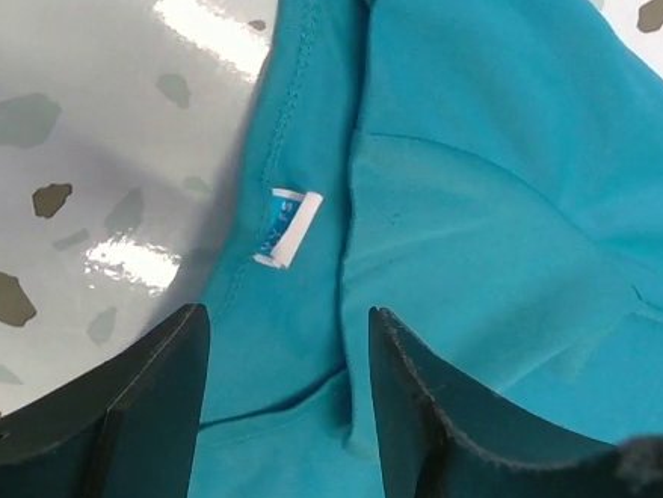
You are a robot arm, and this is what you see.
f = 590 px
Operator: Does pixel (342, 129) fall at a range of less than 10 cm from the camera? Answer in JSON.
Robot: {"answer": false}
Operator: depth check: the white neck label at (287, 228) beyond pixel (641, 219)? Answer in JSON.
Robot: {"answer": false}
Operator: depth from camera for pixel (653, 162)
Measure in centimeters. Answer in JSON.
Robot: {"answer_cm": 25}
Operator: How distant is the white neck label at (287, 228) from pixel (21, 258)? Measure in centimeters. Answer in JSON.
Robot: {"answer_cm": 8}
